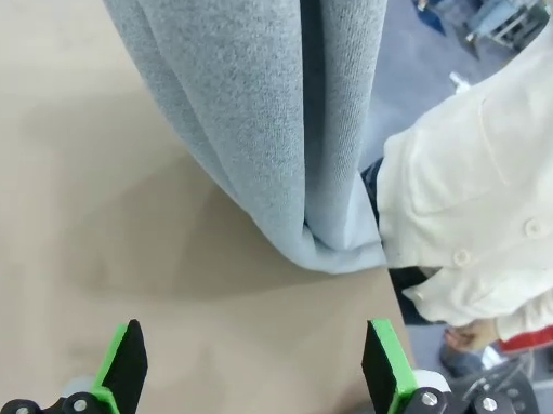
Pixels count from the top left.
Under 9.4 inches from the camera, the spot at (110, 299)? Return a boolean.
False
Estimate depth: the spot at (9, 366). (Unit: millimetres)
About 293 millimetres.
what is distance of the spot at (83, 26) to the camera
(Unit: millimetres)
I'd say 473 millimetres.
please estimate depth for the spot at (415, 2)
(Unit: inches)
About 114.9 inches.
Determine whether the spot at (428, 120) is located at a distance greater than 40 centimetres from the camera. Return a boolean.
True
